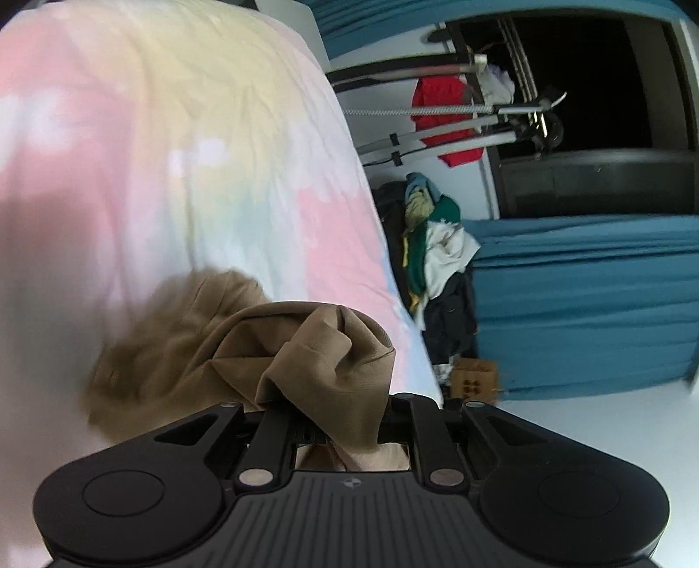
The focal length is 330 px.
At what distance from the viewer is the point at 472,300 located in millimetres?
1409

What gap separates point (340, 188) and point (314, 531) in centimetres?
43.5

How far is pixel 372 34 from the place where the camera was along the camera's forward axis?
1.236m

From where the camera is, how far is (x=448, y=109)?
89.4 cm

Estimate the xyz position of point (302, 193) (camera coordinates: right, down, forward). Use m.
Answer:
(-0.058, -0.127, 0.362)

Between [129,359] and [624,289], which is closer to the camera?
[129,359]

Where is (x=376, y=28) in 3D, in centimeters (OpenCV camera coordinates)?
(12.3, -138.7, 120.7)

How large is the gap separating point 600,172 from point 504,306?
1004mm

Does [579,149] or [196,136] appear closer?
[196,136]

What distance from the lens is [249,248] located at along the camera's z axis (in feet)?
0.960

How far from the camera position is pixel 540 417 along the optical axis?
188.0 centimetres

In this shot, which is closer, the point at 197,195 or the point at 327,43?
the point at 197,195

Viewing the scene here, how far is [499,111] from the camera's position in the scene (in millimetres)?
868

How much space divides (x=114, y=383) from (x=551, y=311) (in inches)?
79.51

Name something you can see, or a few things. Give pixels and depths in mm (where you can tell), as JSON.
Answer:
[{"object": "red garment", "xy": [450, 117]}, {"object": "tan garment", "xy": [209, 349]}, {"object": "cardboard box", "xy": [473, 380], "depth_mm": 1845}, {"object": "pastel tie-dye bed cover", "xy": [174, 174]}]

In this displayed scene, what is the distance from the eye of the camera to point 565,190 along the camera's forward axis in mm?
1474

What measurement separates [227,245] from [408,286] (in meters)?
1.079

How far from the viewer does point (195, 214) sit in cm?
23.9
